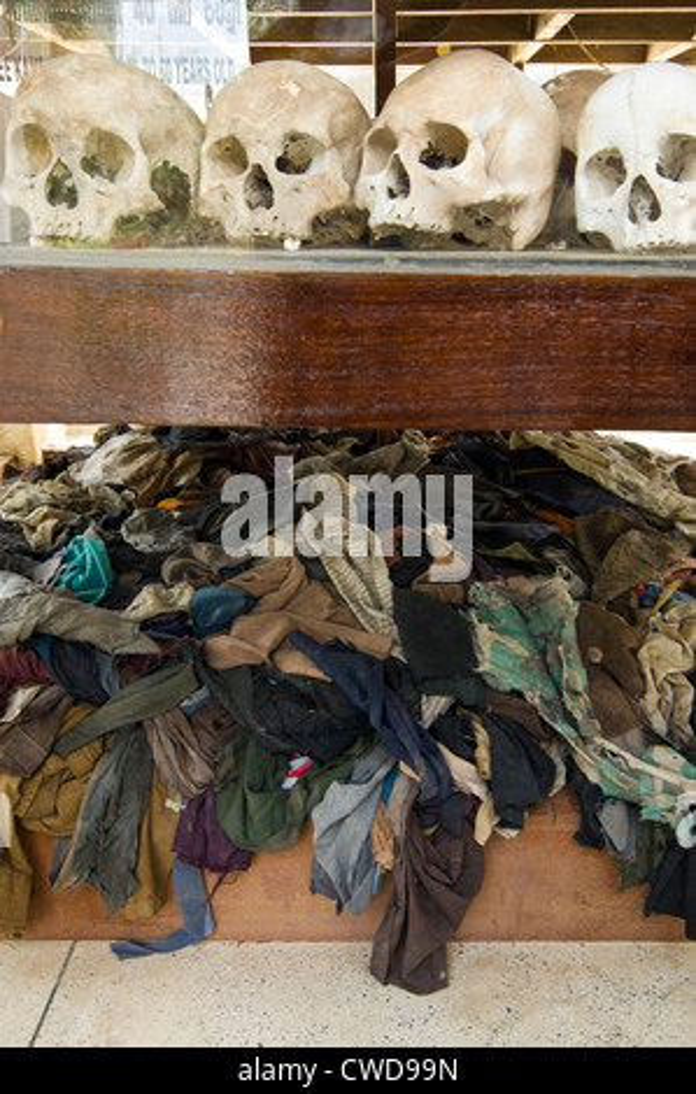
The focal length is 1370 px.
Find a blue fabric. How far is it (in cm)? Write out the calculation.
Pixel: (382, 713)
Opposite edges: (301, 631), (450, 794)
Apparent span = sqrt((450 - 301)**2 + (794 - 631)**2) = 221 px
Real span ~ 19.4 cm
Distance from the camera = focal length * real span / apparent span = 1370 * 19.4 / 221 = 120.3 cm
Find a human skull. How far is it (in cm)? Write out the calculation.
Pixel: (462, 157)
Opposite edges: (373, 233), (541, 89)
Apparent span = sqrt((541 - 373)**2 + (233 - 89)**2) = 221 px
Real span ~ 14.7 cm
Distance from the camera = focal length * real span / apparent span = 1370 * 14.7 / 221 = 91.1 cm
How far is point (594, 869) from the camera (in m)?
1.248
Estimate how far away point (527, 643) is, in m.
1.256
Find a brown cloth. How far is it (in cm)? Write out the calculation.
Pixel: (424, 897)
Opposite edges: (413, 992), (417, 785)
Apparent span = sqrt((417 - 413)**2 + (992 - 785)**2) = 207 px
Real span ~ 18.3 cm
Distance from the camera = focal length * real span / apparent span = 1370 * 18.3 / 207 = 121.1 cm
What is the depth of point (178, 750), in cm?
123.0
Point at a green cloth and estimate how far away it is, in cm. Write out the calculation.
Pixel: (266, 794)
Opposite edges: (217, 815), (373, 746)
Apparent span = sqrt((373 - 217)**2 + (815 - 746)**2) = 171 px
Real span ~ 15.3 cm
Distance from the camera = focal length * real span / apparent span = 1370 * 15.3 / 171 = 122.6 cm
